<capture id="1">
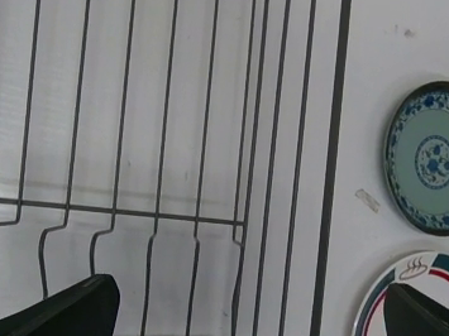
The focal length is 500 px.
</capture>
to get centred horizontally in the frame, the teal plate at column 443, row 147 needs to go left.
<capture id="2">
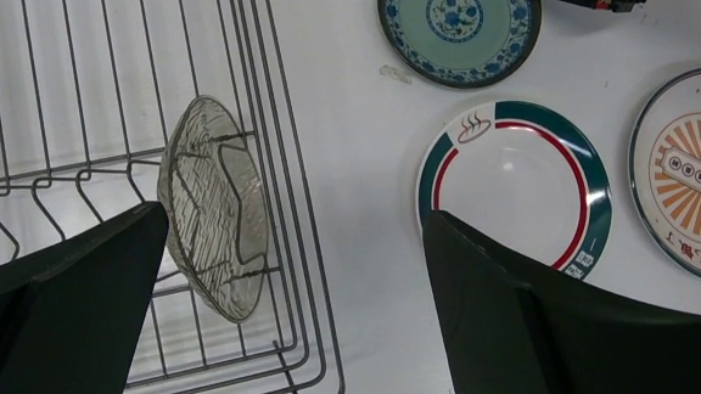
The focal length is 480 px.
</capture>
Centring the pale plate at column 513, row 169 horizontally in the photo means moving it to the left.
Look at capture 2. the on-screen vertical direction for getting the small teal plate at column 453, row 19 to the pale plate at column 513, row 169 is down
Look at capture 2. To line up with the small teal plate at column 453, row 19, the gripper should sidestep right.
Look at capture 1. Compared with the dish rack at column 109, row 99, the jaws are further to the right in the image.
